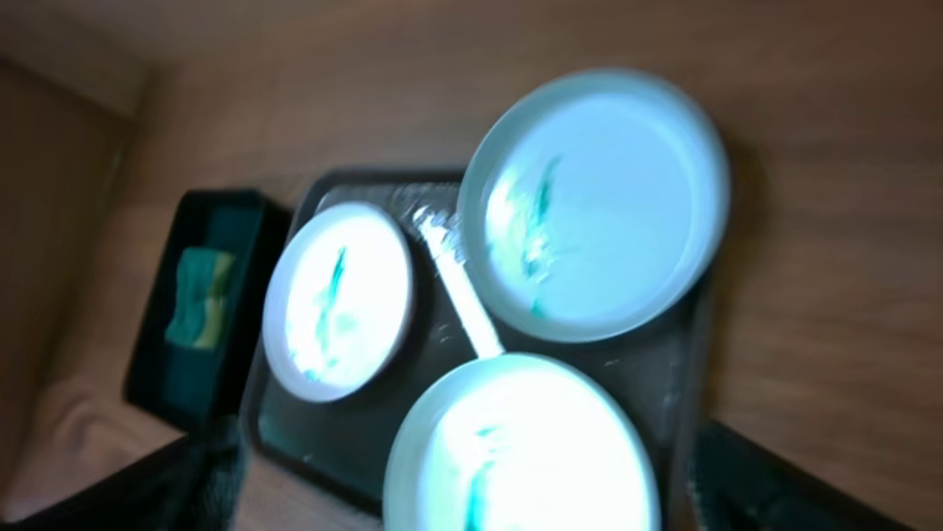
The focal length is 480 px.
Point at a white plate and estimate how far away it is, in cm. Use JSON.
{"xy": [339, 297], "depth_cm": 45.9}
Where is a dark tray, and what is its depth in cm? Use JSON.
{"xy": [184, 382], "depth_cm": 56.1}
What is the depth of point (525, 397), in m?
0.333
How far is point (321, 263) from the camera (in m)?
0.479
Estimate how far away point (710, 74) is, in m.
0.332
